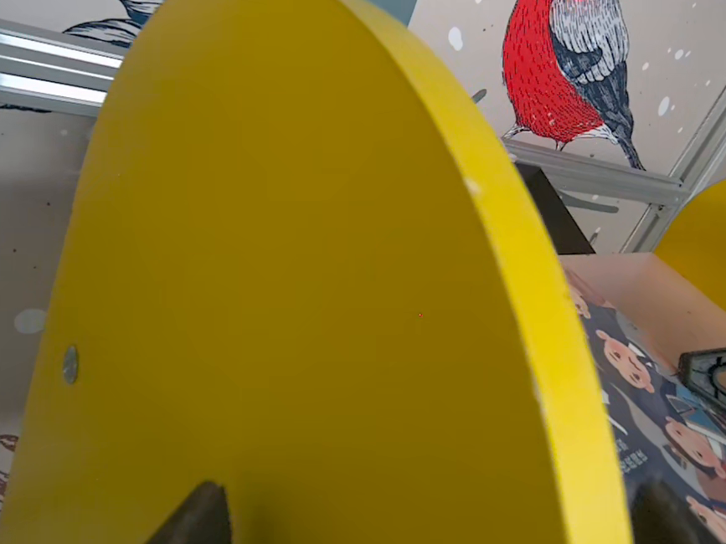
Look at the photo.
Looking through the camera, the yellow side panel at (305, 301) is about 10.1 centimeters away.
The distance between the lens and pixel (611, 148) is 70.5 centimeters.
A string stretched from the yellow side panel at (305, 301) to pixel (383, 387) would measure 2.3 centimeters.
